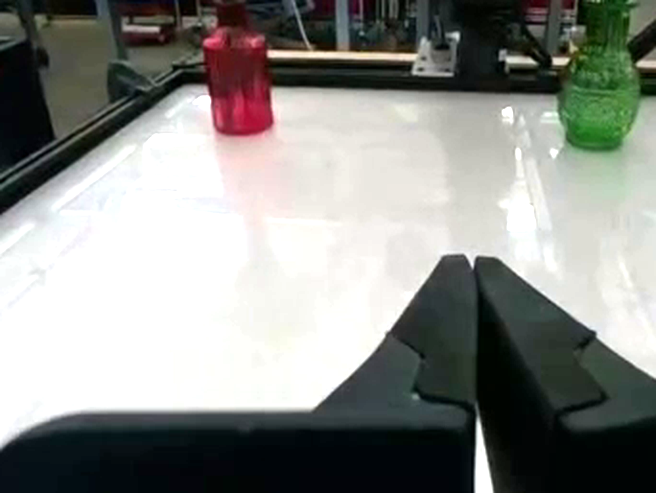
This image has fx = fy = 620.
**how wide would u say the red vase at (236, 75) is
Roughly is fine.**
6 centimeters

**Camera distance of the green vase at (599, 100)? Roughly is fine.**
57 centimeters

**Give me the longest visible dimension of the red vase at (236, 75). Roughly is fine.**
12 centimeters

